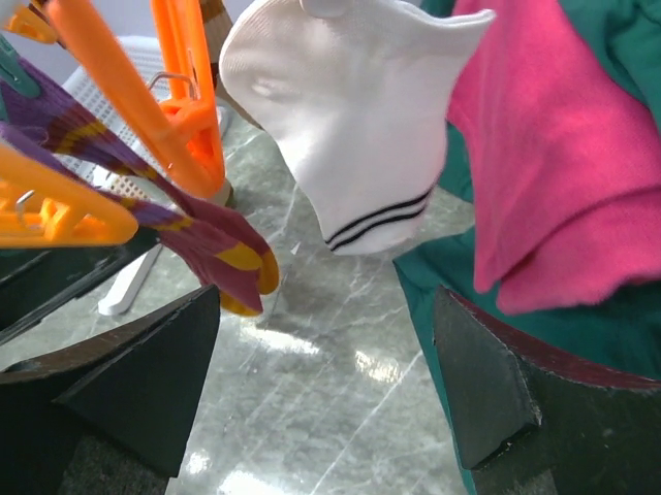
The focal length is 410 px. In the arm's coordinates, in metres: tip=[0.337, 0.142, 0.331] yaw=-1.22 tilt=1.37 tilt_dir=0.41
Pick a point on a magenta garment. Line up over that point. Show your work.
Magenta garment: pixel (558, 155)
Going straight down, the gripper lands at: (426, 400)
Offset right in the image ≈ 0.100 m
Offset up in the image ≈ 0.069 m
Image right, in the arm's axes = (cos(yaw), sin(yaw)) = (cos(-1.22), sin(-1.22)) = (0.344, -0.939)
Image up, in the arm's axes = (-sin(yaw), cos(yaw)) = (0.939, 0.344)
Move = offset right × image right + offset up × image up = 0.100 × (0.344, -0.939) + 0.069 × (0.939, 0.344) = (0.099, -0.070) m
New position = tip + move = (0.337, 0.142) + (0.099, -0.070) = (0.436, 0.072) m
Length of the move = √(0.099² + (-0.070)²) = 0.121 m
Lined up already (within 0.02 m)? 0.121 ≥ 0.02, so no
